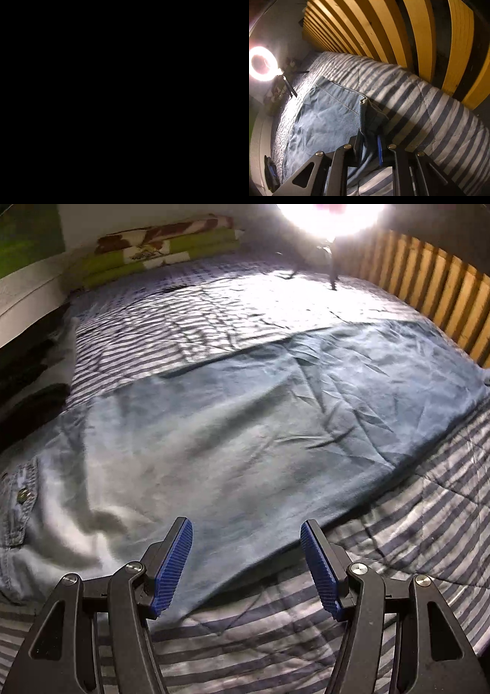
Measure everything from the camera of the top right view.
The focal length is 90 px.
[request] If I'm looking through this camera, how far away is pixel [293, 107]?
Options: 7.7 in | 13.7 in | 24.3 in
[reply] 13.7 in
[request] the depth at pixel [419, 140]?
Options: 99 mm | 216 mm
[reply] 99 mm
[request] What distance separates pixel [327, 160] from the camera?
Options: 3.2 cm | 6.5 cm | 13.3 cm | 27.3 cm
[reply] 6.5 cm
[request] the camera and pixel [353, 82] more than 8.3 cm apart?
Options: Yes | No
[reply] Yes
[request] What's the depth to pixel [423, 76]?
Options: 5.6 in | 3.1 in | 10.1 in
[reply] 5.6 in
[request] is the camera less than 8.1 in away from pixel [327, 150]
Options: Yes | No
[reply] Yes
